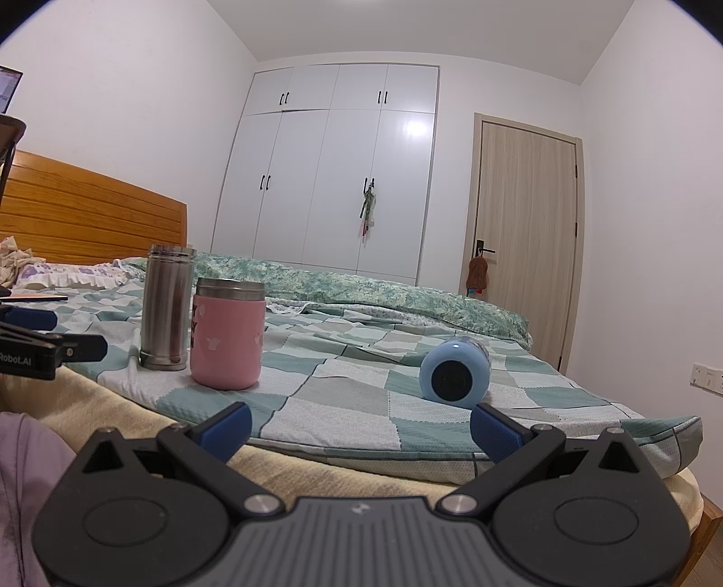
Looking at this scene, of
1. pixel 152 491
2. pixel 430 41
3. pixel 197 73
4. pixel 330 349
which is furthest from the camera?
pixel 430 41

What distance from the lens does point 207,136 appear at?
217.0 cm

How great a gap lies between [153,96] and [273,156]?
1.159 m

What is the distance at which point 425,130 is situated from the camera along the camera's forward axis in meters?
2.224

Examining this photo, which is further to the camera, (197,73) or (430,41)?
(430,41)

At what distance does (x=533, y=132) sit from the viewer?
207.1cm

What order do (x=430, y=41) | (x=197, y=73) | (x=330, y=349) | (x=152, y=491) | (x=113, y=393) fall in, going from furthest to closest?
(x=430, y=41) → (x=197, y=73) → (x=330, y=349) → (x=113, y=393) → (x=152, y=491)

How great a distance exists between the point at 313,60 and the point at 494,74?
5.252ft

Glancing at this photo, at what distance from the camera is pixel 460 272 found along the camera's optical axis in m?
2.268

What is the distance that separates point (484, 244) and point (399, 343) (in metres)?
1.691

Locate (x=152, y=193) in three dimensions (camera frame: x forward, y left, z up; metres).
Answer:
(1.759, 1.385, 0.868)

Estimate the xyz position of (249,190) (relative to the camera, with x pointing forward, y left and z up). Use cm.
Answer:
(250.9, 94.8, 111.3)

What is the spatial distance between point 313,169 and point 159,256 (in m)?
2.360

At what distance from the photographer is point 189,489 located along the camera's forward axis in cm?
5.6

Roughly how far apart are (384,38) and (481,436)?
3.120m

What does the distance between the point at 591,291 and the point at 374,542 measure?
8.190ft

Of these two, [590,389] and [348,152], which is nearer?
[590,389]

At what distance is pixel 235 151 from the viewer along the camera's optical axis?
2.514 m

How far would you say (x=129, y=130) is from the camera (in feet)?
4.661

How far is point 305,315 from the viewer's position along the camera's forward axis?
106.0 centimetres

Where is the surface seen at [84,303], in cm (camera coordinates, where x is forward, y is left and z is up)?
(66.9, 75.3, 6.0)

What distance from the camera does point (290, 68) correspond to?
236.6 centimetres
